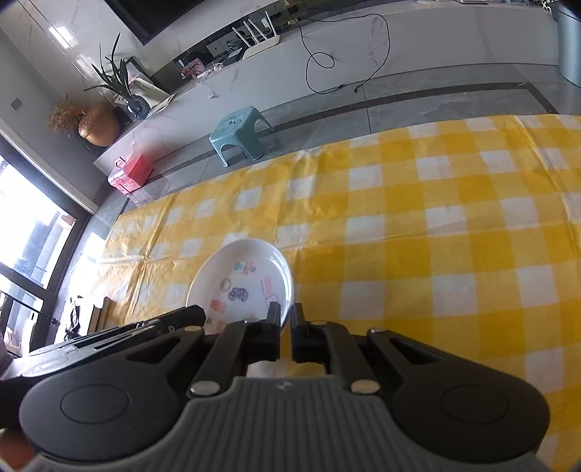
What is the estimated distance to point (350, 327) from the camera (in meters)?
0.168

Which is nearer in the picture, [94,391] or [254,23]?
[94,391]

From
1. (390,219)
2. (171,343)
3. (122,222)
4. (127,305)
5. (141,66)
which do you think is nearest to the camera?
(171,343)

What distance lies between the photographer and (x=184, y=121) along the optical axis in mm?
1365

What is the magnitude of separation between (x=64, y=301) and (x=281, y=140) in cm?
193.7

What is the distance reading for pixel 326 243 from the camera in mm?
211

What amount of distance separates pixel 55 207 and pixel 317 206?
2.499 m

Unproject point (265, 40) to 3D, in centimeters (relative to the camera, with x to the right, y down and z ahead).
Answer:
(-9.6, -98.4, 104.0)

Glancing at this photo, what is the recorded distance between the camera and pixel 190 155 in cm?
141.3

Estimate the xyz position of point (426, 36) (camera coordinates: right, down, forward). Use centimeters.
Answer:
(58.7, -87.0, 77.3)

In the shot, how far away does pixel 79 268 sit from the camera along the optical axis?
63.96 inches

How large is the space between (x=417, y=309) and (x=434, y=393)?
114 millimetres

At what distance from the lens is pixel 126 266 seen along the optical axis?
342 mm

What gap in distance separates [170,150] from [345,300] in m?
1.714

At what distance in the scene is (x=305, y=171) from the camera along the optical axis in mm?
266

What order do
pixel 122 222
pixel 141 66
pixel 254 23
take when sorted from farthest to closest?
pixel 141 66 → pixel 254 23 → pixel 122 222

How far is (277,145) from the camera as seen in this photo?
1058 millimetres

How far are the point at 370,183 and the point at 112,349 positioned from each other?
0.222 m

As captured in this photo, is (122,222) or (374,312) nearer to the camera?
(374,312)

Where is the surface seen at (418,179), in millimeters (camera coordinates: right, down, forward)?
(108, -53, 200)

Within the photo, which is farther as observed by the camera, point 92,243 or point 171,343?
point 92,243

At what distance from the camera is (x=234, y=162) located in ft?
3.711
